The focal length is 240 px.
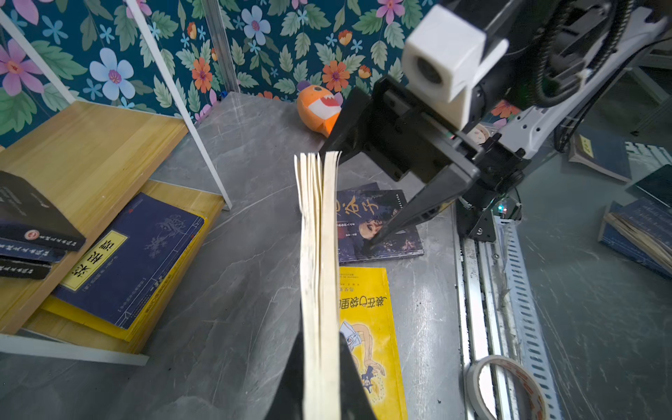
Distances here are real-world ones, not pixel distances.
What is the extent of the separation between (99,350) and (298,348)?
336mm

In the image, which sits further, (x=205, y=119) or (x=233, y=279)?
(x=205, y=119)

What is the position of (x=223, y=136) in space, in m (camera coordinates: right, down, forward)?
(-0.279, -0.202, 0.665)

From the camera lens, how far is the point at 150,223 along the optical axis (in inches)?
15.94

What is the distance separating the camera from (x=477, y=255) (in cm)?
47.2

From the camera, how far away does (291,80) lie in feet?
2.565

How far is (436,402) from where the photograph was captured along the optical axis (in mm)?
338

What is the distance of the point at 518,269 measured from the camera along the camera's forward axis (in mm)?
452

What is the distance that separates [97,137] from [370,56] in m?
0.650

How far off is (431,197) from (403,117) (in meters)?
0.065

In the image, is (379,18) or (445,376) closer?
(445,376)

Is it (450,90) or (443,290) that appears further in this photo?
(443,290)

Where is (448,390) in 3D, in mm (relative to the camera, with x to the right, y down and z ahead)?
(188, 247, 347)

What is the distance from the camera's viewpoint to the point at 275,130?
2.248ft

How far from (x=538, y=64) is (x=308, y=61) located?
653 mm

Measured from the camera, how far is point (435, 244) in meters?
0.482

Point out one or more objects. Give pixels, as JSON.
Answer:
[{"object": "navy book", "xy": [320, 273]}]

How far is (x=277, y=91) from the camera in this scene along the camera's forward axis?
0.823m
